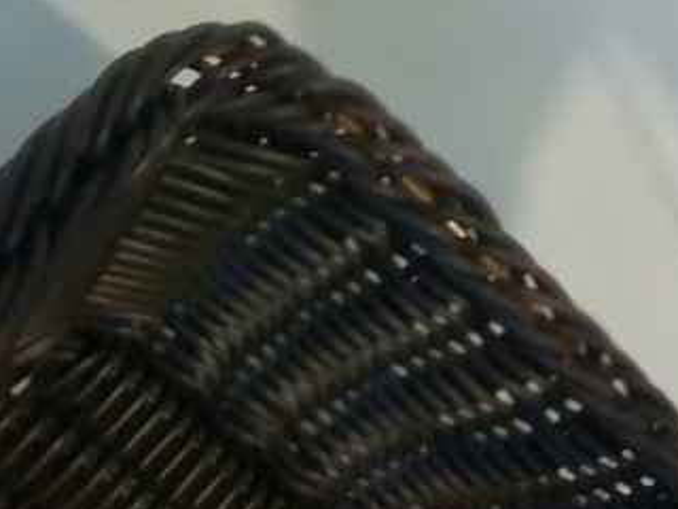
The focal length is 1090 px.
Q: Let me know whether pixel <259, 503> is farther from the camera than 0.14 m.
A: Yep
Q: I'm trying to tell which is farther from the camera, pixel <94, 338> or pixel <611, 90>.
A: pixel <611, 90>
Q: Depth estimate for pixel <229, 476>, please. Answer in meters. Number only.
A: 0.264
